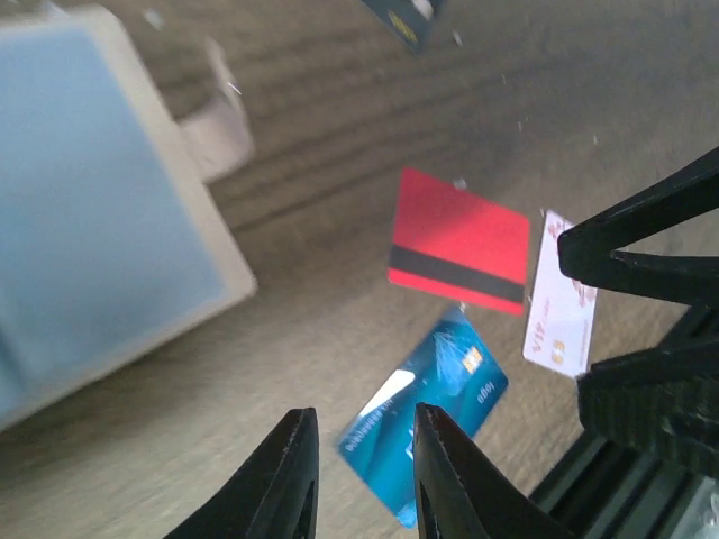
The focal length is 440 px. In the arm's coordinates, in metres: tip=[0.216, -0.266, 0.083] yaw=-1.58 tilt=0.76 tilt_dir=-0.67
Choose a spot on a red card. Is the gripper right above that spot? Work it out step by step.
Red card: pixel (461, 247)
Going straight down, the gripper lands at: (262, 394)
Gap right in the image ~ 0.095 m
Gap up in the image ~ 0.063 m
Image right, in the arm's axes = (cos(yaw), sin(yaw)) = (cos(-1.58), sin(-1.58)) = (-0.009, -1.000)
Image up, in the arm's axes = (-sin(yaw), cos(yaw)) = (1.000, -0.009)
Move = gap right * image right + gap up * image up = 0.095 * (-0.009, -1.000) + 0.063 * (1.000, -0.009) = (0.062, -0.096) m
Target = tip + move = (0.216, -0.266) + (0.062, -0.096) = (0.278, -0.362) m
Distance to move = sqrt(0.062**2 + (-0.096)**2) = 0.114 m
Lined up (within 0.02 m)? 0.114 >= 0.02, so no
